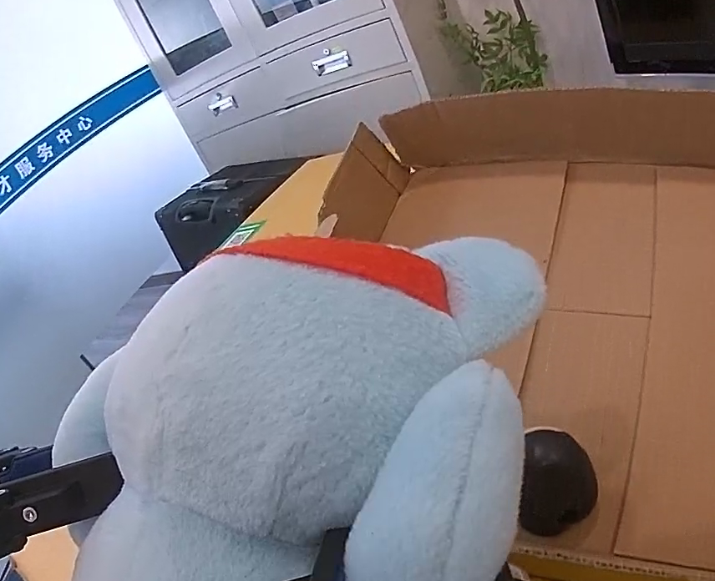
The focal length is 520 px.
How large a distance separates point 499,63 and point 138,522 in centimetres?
141.2

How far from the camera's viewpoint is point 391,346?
11.1 centimetres

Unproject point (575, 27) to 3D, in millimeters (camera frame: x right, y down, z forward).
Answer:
(564, -761, 1189)

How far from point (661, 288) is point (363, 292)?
11.68 inches

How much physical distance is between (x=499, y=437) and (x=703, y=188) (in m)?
0.37

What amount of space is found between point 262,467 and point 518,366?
28.0 centimetres

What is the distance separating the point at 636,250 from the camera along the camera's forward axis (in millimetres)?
349

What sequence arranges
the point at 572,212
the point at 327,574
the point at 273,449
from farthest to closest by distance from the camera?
the point at 572,212
the point at 273,449
the point at 327,574

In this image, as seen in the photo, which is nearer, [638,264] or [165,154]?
[638,264]

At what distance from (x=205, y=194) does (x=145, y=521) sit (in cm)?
128.8

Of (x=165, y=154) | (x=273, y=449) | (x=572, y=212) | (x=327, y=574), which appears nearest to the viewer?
(x=327, y=574)

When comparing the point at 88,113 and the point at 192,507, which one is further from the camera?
the point at 88,113

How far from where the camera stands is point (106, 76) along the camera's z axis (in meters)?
1.31

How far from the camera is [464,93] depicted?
1.28 m

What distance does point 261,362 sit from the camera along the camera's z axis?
11.4 cm

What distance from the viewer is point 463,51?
1.27 meters

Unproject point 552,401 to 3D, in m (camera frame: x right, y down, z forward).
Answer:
(0.133, 0.073, 0.325)

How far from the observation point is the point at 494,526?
0.08 meters

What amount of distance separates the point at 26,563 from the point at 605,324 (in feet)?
2.26

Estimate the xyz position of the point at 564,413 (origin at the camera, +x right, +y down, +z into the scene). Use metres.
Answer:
(0.139, 0.080, 0.317)

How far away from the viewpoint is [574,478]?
0.817 feet

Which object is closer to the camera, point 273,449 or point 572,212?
point 273,449

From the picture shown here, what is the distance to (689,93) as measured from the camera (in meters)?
0.32
